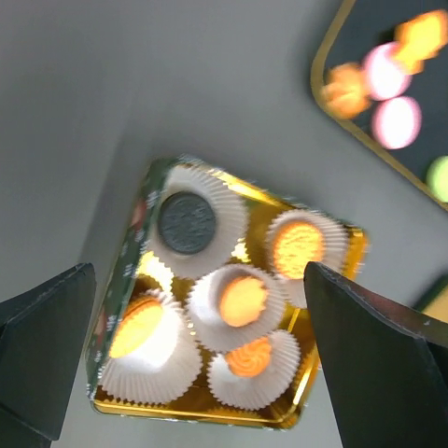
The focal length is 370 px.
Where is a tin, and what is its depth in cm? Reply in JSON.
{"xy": [201, 416], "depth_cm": 26.4}
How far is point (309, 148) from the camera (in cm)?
30.6
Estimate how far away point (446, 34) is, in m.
0.330
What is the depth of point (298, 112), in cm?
29.6
